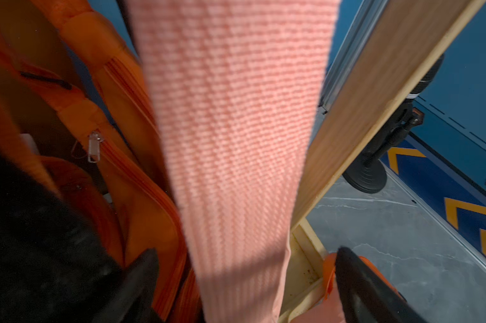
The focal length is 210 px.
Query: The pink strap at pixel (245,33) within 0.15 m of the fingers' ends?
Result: Yep
